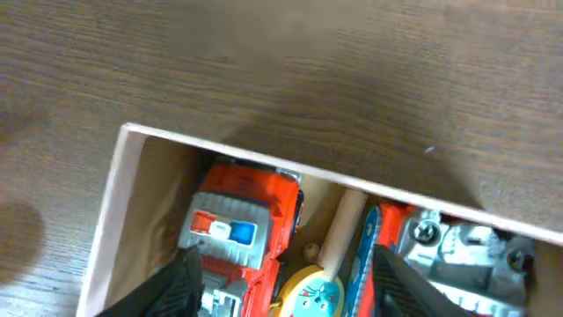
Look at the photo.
remaining stroke from the jaw tips to the red vehicle @ [239, 224]: 3.5 cm
the yellow toy @ [307, 295] target offset from the fingertips: 1.7 cm to the right; 7.3 cm down; 4.7 cm forward
the red vehicle @ [239, 224] left/right from fingers: 1.8 cm to the left
